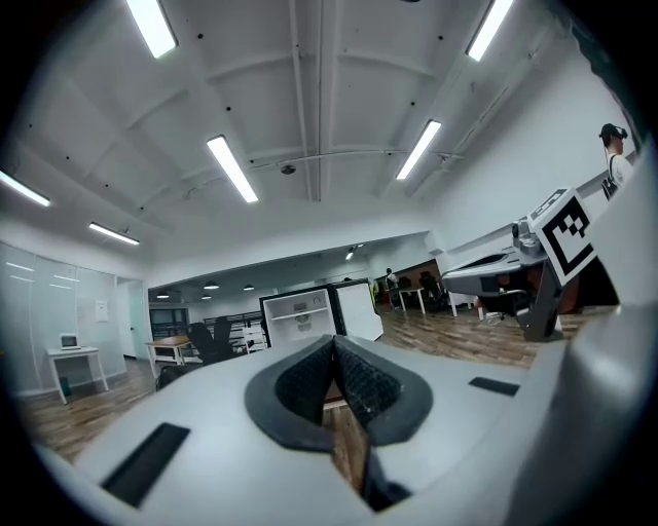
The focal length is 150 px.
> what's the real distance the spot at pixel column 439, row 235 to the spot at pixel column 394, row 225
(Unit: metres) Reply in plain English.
I'd say 1.30 m.
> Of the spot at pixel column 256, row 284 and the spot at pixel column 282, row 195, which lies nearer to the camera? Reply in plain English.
Pretty sure it's the spot at pixel column 282, row 195.
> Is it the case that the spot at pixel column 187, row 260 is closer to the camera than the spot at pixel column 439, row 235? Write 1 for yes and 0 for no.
1
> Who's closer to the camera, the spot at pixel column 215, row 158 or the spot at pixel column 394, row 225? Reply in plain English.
The nearer one is the spot at pixel column 215, row 158.
